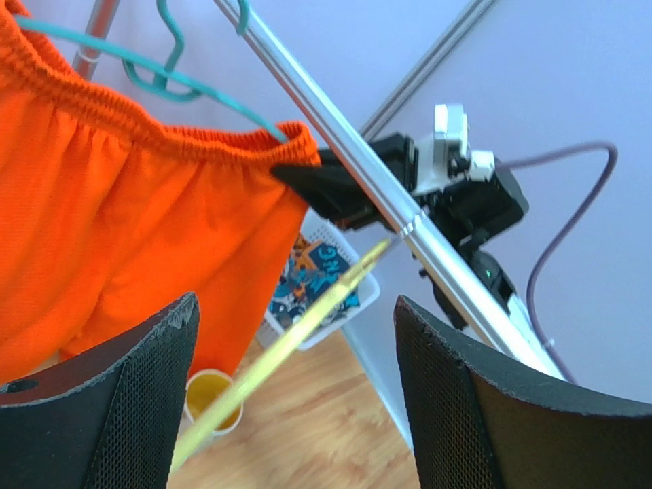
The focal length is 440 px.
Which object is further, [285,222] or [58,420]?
[285,222]

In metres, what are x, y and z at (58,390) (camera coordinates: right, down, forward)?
(-0.043, 0.024, 0.068)

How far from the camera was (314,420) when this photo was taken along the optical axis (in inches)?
32.18

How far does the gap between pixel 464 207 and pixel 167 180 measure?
0.288 meters

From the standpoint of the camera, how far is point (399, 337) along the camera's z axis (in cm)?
14.1

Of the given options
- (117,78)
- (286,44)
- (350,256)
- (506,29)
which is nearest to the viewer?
(117,78)

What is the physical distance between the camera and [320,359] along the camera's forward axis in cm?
92.4

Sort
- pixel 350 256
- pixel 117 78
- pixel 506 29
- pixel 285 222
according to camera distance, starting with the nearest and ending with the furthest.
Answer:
1. pixel 285 222
2. pixel 117 78
3. pixel 506 29
4. pixel 350 256

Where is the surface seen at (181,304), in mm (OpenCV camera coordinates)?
(-44, 18, 131)

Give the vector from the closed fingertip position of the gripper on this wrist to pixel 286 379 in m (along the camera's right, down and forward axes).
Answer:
(-0.067, 0.238, 0.687)

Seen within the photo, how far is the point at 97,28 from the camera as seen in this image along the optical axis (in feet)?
1.401

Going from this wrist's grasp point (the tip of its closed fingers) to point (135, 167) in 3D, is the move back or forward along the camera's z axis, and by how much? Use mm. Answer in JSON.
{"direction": "forward", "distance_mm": 237}

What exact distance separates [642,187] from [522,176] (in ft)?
0.572

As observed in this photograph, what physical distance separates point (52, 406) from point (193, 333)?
0.080 metres

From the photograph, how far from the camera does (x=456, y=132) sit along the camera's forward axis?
0.367 meters

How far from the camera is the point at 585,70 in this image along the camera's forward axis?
738mm

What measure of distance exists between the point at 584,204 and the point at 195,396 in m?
0.683

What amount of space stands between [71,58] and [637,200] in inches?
32.34

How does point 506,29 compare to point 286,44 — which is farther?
point 506,29

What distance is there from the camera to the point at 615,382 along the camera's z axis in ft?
2.406

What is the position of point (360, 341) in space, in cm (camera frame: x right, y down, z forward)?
(7.9, 22.4, 102.4)

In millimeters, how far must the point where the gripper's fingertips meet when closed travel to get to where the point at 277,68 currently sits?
216

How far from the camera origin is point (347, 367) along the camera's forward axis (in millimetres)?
958

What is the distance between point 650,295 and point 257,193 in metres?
0.630

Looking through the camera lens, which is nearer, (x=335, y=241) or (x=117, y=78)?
(x=117, y=78)

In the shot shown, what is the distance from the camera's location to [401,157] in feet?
1.338

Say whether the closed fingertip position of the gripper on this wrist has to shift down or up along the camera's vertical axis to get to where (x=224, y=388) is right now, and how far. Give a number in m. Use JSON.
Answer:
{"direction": "down", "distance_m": 0.187}
